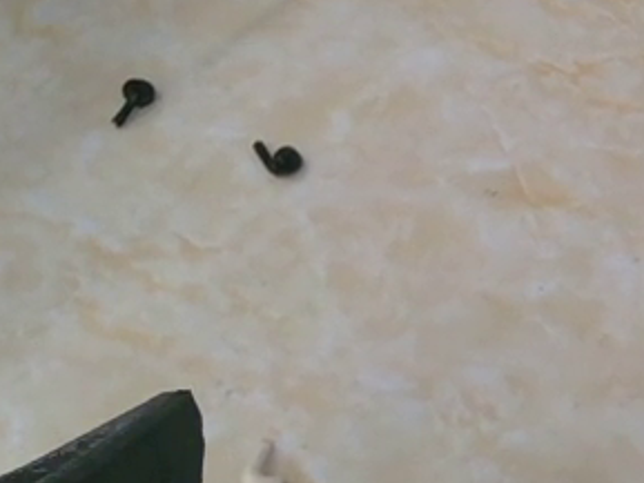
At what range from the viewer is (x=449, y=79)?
0.57m

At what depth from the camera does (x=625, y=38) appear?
57.3 cm

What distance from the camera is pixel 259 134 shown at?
0.56 meters

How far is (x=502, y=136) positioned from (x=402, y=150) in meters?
0.06

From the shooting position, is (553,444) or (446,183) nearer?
(553,444)

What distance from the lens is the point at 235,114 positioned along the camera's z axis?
569 mm

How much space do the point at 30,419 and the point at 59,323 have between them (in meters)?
0.05

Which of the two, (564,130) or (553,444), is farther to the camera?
(564,130)

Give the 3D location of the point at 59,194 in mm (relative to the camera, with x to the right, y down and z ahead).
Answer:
(-136, -24, 551)

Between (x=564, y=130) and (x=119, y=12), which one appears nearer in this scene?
(x=564, y=130)

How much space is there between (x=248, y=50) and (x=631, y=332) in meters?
0.28

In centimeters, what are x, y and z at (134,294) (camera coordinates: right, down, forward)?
(-9.0, 2.7, 51.0)

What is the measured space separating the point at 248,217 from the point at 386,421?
14.0 centimetres

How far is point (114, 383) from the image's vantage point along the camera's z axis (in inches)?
19.03

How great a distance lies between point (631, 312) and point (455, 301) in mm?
90

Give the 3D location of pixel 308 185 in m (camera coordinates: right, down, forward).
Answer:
(-0.005, -0.030, 0.536)

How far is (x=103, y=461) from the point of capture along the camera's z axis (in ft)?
0.39

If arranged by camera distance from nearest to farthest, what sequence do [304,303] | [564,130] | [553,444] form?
1. [553,444]
2. [304,303]
3. [564,130]

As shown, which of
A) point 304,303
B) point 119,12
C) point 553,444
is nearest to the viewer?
point 553,444

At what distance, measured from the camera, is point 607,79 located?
0.56m

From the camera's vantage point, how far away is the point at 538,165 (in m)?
0.53

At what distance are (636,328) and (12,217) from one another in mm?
330

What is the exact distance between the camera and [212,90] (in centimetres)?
58.1
